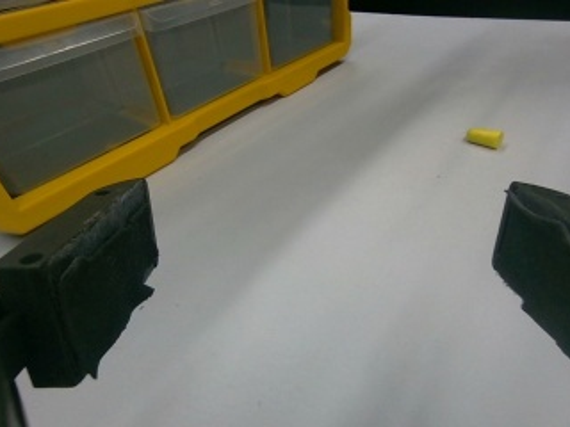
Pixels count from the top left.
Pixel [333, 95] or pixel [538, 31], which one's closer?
pixel [333, 95]
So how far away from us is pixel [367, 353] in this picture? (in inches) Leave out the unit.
6.4
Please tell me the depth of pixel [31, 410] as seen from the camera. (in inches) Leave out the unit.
6.2
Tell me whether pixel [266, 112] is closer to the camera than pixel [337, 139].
No
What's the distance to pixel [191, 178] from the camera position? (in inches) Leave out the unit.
11.2
